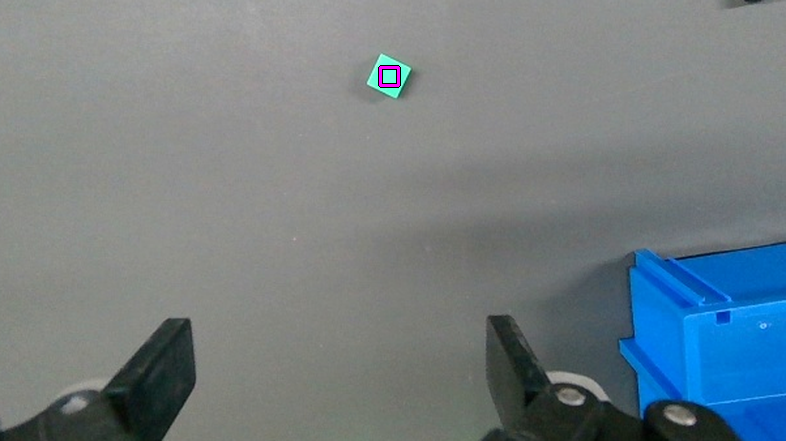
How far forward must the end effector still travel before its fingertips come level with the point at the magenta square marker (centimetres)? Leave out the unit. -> 39.2
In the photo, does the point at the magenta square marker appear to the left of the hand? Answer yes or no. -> No
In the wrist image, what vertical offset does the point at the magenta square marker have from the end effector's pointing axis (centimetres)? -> up: 11.8
